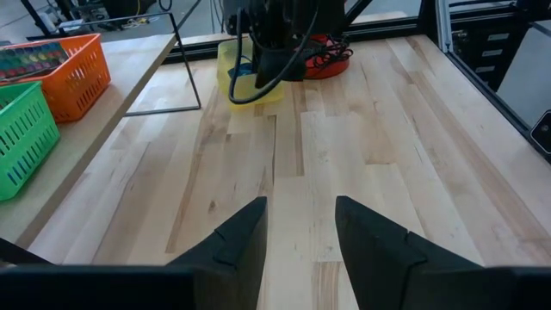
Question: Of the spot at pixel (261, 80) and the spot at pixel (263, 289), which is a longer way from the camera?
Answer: the spot at pixel (261, 80)

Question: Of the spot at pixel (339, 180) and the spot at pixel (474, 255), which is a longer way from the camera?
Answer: the spot at pixel (339, 180)

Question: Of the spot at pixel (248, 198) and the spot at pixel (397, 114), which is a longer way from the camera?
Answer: the spot at pixel (397, 114)

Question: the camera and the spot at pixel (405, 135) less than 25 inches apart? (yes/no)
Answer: yes

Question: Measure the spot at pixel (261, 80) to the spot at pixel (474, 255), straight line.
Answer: ~14.4 inches

